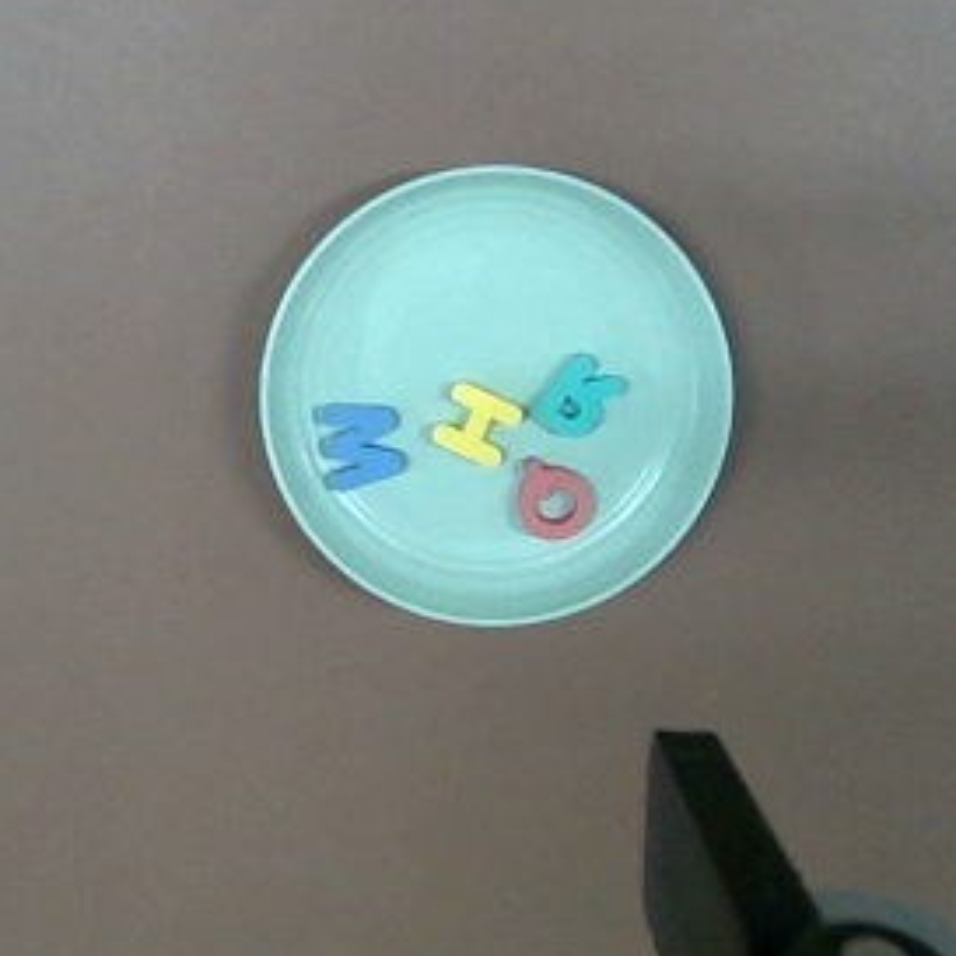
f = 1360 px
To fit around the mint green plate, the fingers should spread 7.8 inches.
